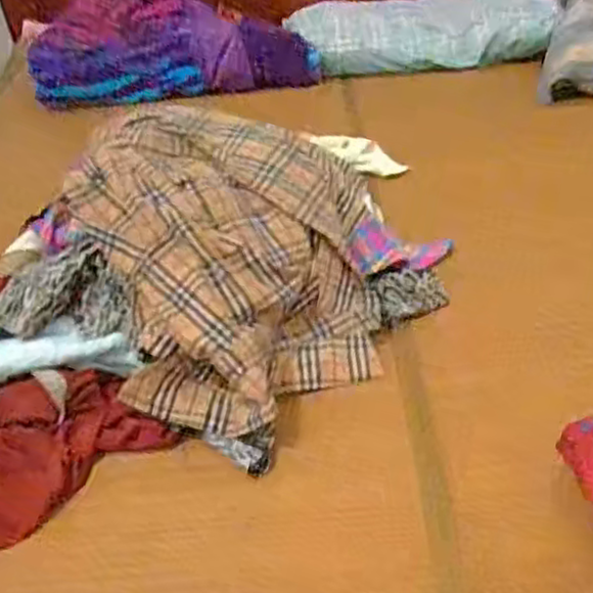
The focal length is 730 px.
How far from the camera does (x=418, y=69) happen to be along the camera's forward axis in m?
1.838

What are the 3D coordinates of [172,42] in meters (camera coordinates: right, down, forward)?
(-0.304, -0.621, 1.819)

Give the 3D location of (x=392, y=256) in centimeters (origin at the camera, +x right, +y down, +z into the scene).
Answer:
(12.5, -5.2, 95.2)

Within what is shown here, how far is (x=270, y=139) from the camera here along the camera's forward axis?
90.4 centimetres

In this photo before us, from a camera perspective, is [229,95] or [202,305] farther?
[229,95]

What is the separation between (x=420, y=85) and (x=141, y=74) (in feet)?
2.232

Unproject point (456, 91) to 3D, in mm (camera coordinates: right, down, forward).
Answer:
(384, -491, 1764)

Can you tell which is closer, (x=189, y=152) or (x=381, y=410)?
(x=381, y=410)

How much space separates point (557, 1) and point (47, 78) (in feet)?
4.017

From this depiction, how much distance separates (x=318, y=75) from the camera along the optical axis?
179.0 centimetres

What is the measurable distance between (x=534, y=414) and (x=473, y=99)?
1134 millimetres

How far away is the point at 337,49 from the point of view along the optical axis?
70.85 inches

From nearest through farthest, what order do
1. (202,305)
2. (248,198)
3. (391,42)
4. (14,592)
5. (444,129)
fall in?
(14,592) → (202,305) → (248,198) → (444,129) → (391,42)

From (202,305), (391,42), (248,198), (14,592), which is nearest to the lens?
(14,592)

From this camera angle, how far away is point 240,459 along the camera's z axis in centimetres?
69.4

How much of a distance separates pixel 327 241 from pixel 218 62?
1034mm

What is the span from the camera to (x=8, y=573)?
63.9cm

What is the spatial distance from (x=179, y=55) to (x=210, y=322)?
129.7cm

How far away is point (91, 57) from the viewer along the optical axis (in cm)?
175.4

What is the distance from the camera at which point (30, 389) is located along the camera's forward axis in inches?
29.86

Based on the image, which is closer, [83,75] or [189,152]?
[189,152]

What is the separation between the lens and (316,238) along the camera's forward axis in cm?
83.7

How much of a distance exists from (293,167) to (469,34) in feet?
3.755
